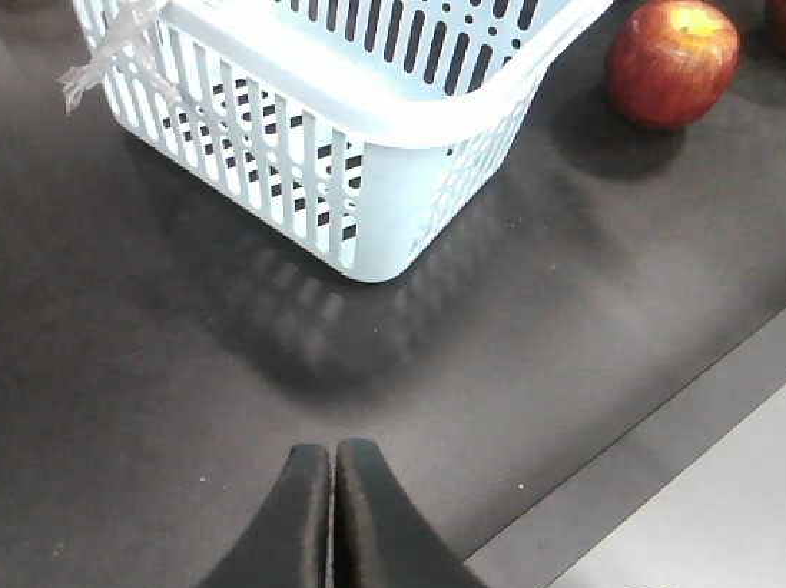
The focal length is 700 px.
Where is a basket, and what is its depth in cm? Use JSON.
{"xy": [351, 120], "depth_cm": 27.5}
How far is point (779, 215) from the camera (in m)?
0.452
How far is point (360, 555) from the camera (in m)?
0.084
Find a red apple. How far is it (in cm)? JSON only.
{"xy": [672, 57], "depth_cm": 43.3}
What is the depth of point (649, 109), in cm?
45.8
